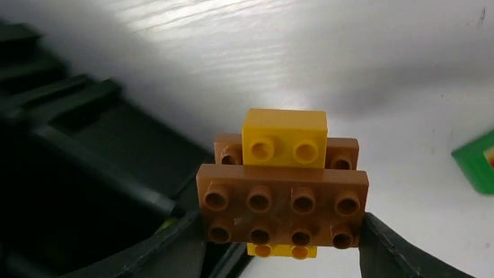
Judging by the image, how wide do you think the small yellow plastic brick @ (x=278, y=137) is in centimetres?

3.1 cm

